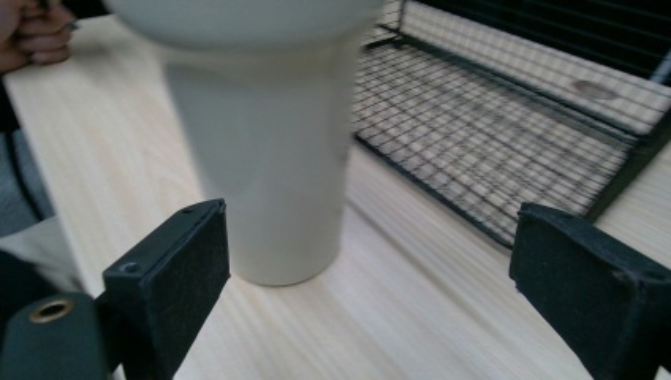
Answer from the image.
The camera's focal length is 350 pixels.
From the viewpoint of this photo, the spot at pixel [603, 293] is 6.4 centimetres away.
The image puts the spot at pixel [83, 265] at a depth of 20.6 centimetres.
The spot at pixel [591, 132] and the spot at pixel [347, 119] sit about 30.5 centimetres from each other.
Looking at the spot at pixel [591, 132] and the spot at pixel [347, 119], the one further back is the spot at pixel [591, 132].
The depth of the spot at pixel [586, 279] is 6.9 centimetres.
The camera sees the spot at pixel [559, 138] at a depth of 32.1 centimetres.
